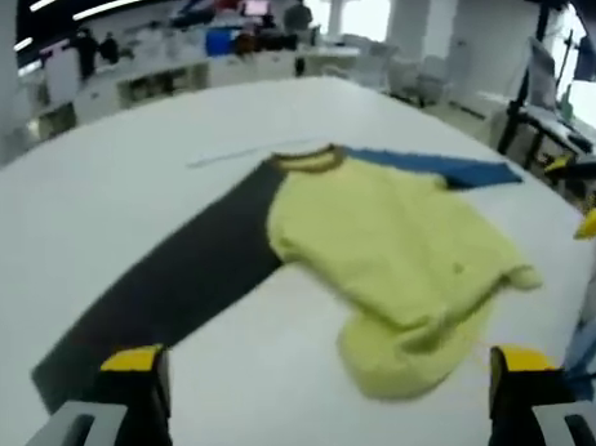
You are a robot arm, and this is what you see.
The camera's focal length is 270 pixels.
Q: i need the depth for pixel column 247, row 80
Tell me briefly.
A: Pixel column 247, row 80 sits about 83.4 inches away.
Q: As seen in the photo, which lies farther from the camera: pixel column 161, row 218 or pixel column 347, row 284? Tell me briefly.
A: Pixel column 161, row 218 lies farther out.
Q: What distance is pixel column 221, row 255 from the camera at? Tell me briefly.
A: 11.5 inches.
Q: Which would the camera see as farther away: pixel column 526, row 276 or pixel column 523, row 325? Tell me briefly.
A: Pixel column 526, row 276 is farther.
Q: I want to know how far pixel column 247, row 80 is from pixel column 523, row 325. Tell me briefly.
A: Best guess: 95.9 inches.
